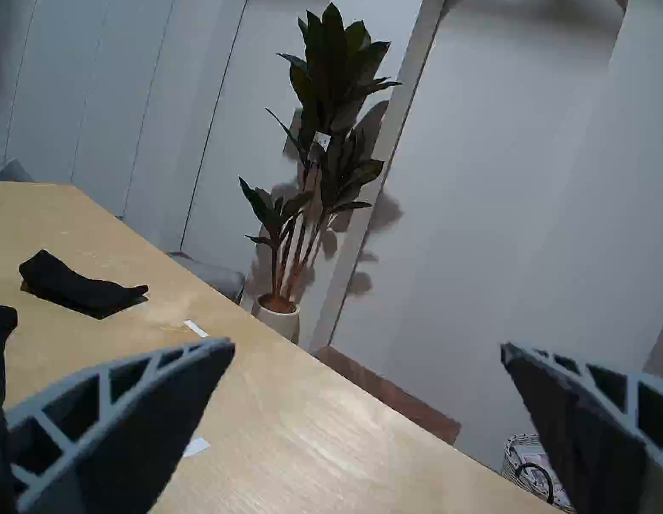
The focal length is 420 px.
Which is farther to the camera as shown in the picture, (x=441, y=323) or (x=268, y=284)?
(x=268, y=284)

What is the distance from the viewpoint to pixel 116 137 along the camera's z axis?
8.551ft

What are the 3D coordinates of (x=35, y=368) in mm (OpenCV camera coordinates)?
(-299, 115, 403)

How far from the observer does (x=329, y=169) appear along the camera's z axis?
180.0cm

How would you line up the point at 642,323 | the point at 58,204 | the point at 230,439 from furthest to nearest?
1. the point at 642,323
2. the point at 58,204
3. the point at 230,439

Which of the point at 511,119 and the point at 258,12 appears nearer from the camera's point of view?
the point at 511,119

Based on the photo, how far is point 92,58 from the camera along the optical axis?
2256mm

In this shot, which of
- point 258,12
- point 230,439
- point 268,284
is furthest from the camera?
point 258,12

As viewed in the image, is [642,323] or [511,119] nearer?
[642,323]

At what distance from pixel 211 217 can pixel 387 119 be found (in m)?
1.389

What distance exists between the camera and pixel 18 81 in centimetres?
199.3

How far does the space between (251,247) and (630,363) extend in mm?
1961

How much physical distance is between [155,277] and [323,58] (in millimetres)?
1225

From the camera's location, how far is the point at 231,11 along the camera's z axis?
7.732ft

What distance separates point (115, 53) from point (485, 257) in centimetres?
239.4

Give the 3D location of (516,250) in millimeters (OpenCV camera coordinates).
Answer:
(771, -21, 1666)

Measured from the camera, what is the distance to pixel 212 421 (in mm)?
419

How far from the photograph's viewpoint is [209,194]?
104.86 inches

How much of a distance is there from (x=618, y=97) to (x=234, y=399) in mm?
1533

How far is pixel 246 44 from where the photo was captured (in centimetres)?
242.6

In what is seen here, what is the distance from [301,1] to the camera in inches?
85.99

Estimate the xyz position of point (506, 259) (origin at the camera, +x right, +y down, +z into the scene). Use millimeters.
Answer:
(736, 20, 1693)

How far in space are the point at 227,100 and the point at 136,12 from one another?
766mm
